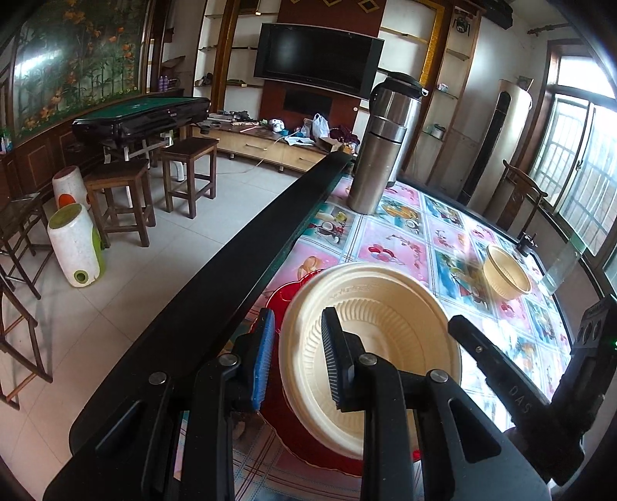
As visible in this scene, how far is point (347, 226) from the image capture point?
0.40 m

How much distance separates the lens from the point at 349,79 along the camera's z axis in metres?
1.80

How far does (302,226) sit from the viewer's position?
37.0 cm

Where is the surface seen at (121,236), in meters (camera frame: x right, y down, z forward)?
(-1.148, -0.105, 1.249)

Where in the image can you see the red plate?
[287,297]

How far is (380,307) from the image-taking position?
0.606 feet

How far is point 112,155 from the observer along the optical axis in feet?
4.65

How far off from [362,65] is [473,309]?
90.79 inches

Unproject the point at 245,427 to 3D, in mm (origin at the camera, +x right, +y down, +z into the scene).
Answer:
(-42, 143, 152)

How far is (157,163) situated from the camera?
2.09 metres

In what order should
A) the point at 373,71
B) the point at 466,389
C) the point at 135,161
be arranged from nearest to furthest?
the point at 466,389 → the point at 135,161 → the point at 373,71

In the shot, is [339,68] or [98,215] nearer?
[98,215]

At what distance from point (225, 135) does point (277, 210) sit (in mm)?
2318

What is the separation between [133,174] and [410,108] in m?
1.29

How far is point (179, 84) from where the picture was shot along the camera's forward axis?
2344 millimetres

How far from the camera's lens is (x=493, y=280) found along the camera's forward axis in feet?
1.12

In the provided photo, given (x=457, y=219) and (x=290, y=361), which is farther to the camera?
(x=457, y=219)

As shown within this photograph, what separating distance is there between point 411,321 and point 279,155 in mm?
2288
